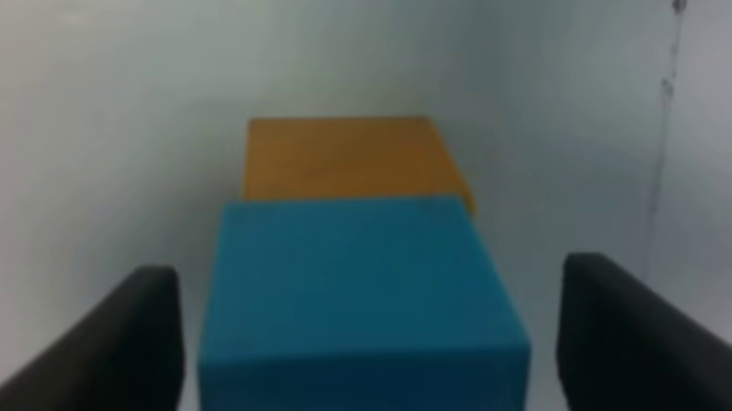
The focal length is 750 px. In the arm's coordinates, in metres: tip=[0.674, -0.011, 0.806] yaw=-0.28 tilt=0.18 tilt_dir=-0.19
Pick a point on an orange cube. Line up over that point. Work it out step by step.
Orange cube: at (352, 156)
Where the gripper would land: (360, 309)
Offset right in the image ≈ 0.008 m
Offset up in the image ≈ 0.008 m
Image right, in the arm's axes = (cos(yaw), sin(yaw)) = (cos(-0.28), sin(-0.28)) = (0.961, -0.276)
Image up, in the arm's axes = (-sin(yaw), cos(yaw)) = (0.276, 0.961)
Move = offset right × image right + offset up × image up = 0.008 × (0.961, -0.276) + 0.008 × (0.276, 0.961) = (0.010, 0.005) m
Goal = tip + move = (0.674, -0.011) + (0.010, 0.005) = (0.684, -0.006) m
Distance to move = √(0.010² + 0.005²) = 0.011 m
Lined up to begin with (within 0.02 m)? 0.011 < 0.02, so yes
